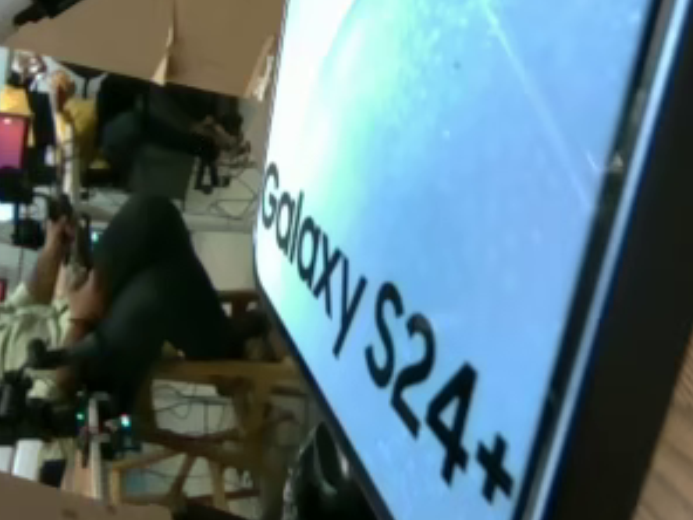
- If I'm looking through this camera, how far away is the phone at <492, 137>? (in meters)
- 0.05 m or so.
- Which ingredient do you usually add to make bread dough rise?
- Yeast.
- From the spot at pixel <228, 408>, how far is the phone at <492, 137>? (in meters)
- ~1.95 m
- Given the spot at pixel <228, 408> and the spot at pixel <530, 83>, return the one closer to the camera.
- The spot at pixel <530, 83> is the nearer one.
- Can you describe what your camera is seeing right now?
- A device or box with a bright, pale blue face reading "Galaxy S24+" fills much of the right side, very close to me. Behind it, the room appears turned sideways, with people in dark trousers, a wooden stool or chair, and assorted equipment and cables. There are also brown cardboard-like surfaces at the left corners.
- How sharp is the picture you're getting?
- It's rather soft and blurry, especially in the background.
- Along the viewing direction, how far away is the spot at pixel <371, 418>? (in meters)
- Close to 0.07 m.
